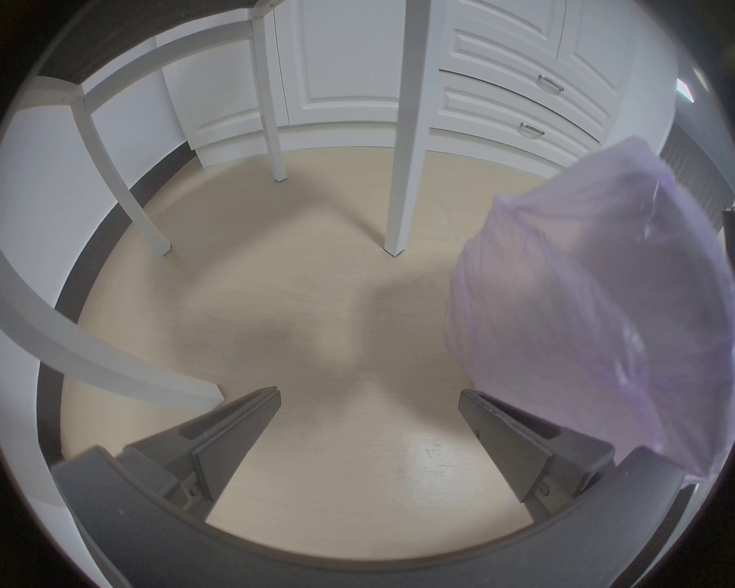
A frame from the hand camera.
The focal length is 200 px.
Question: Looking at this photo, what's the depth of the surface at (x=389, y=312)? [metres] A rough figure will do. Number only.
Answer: 0.26

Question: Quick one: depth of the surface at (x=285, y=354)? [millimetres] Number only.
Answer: 230

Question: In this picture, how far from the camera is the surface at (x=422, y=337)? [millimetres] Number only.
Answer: 245

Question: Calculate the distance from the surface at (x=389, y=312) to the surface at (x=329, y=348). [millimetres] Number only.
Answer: 91

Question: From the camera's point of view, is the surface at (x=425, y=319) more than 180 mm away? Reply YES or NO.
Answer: YES.

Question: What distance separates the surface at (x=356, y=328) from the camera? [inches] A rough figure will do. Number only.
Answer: 10

